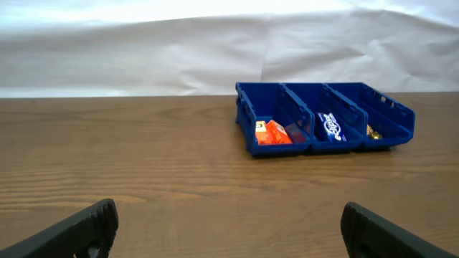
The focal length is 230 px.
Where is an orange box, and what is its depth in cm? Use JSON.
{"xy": [276, 129], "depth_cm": 42.0}
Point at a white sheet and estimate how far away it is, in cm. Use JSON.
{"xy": [109, 47], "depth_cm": 52.4}
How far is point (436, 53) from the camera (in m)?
0.655
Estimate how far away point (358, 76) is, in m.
0.655
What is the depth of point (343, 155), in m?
0.419
